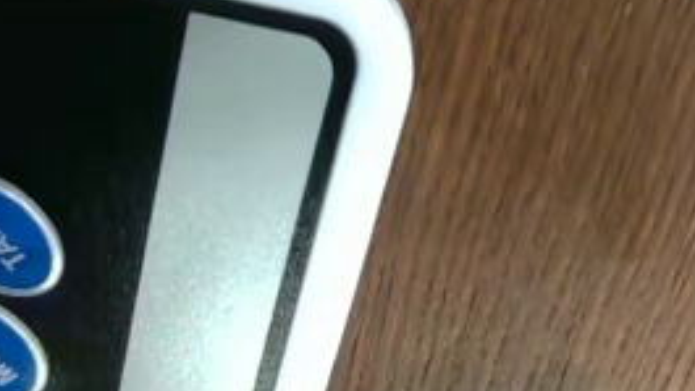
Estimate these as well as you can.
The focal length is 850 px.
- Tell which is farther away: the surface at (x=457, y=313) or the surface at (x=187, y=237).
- The surface at (x=457, y=313).
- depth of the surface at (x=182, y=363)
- 9.9 cm.
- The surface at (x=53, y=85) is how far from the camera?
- 8.3 cm.
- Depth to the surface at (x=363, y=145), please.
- 9.0 cm.
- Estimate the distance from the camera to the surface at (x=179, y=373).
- 9.9 cm.
